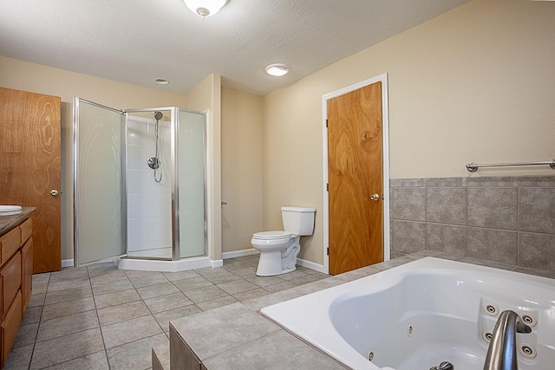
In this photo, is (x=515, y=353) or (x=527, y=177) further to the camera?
(x=527, y=177)

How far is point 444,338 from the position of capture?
139cm

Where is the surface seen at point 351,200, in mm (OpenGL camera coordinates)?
(735, -155, -2727)

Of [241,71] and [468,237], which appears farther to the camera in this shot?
[241,71]

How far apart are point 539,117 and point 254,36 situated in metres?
2.15

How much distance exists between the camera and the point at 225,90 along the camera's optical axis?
374cm

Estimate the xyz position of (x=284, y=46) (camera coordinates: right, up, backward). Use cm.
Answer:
(6, 132, -262)

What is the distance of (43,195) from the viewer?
296 centimetres

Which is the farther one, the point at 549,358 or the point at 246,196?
the point at 246,196

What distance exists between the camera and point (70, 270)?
3.10 metres

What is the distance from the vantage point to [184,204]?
330 cm

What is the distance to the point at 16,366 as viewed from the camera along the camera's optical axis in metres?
1.42

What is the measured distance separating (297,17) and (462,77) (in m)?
1.31

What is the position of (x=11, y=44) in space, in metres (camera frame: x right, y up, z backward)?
(-2.55, 1.35, -2.63)

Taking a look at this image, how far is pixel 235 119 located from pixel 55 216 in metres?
2.38

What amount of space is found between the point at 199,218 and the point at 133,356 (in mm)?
1940

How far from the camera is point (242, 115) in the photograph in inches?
153

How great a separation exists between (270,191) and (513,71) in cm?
280

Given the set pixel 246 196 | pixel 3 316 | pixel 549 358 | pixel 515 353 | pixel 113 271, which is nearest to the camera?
pixel 515 353

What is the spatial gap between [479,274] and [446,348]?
0.42 meters

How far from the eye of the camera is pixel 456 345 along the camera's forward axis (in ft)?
4.42

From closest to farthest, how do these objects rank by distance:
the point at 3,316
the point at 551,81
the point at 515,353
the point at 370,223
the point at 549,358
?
the point at 515,353 < the point at 549,358 < the point at 3,316 < the point at 551,81 < the point at 370,223

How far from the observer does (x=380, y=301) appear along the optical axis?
126cm
